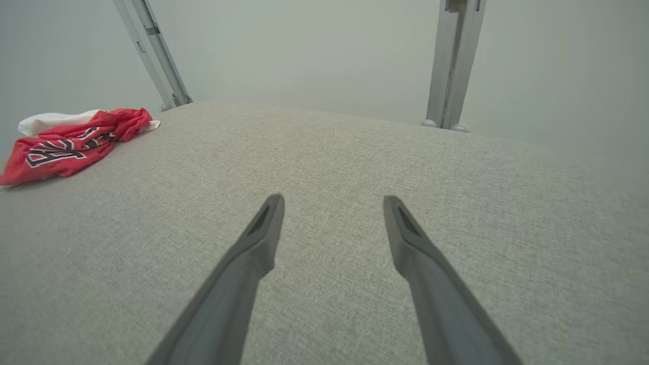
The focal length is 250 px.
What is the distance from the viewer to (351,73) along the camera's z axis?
63.8 cm

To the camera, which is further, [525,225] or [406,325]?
[525,225]

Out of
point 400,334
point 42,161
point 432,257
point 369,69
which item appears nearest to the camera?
point 432,257

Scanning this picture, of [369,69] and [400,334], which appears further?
[369,69]

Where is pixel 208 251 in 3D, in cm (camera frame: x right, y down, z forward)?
(-9.2, 5.6, 19.8)

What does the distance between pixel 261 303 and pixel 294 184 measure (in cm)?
11.6

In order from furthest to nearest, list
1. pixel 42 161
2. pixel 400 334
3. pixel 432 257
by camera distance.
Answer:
pixel 42 161 → pixel 400 334 → pixel 432 257

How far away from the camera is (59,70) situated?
670mm

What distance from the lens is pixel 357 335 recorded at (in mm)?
138

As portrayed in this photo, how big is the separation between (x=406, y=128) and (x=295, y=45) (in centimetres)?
47.9

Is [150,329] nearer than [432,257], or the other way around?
[432,257]

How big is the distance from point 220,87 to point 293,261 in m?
0.925

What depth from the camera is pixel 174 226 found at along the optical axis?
8.87 inches

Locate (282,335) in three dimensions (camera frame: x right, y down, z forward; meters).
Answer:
(-0.024, 0.090, 0.144)

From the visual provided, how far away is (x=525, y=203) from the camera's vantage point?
0.197m

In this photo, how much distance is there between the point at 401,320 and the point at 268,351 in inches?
3.03

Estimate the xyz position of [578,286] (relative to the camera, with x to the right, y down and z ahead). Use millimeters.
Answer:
(152, 63, 142)

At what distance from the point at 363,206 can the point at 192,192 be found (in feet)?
0.579

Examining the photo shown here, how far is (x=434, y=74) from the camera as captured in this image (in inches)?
21.45

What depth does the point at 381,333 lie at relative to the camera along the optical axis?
13.7cm

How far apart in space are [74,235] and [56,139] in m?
0.200

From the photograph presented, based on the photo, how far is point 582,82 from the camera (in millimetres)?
421

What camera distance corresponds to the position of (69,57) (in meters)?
0.684
